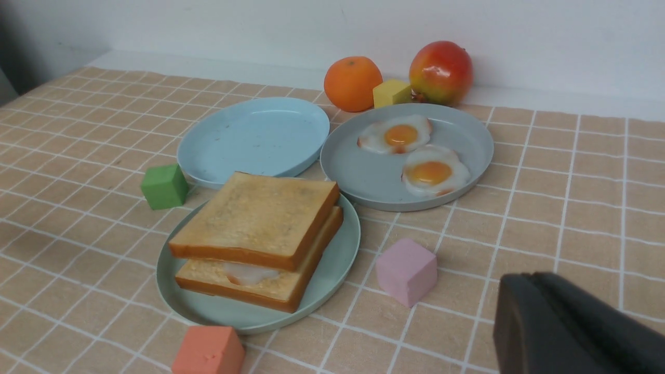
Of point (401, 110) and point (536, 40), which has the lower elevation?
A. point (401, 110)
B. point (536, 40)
A
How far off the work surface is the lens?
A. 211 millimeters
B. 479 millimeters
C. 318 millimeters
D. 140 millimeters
C
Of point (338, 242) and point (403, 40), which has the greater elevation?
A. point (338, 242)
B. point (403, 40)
B
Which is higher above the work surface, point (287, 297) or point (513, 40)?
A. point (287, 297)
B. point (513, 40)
B
